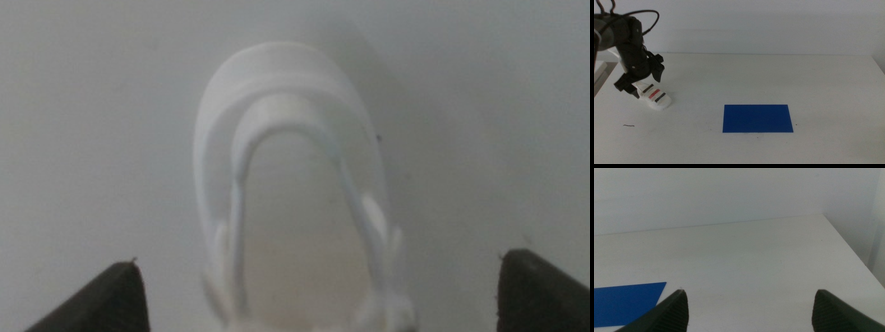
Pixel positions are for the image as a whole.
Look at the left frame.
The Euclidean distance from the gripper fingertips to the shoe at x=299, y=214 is 0.04 m.
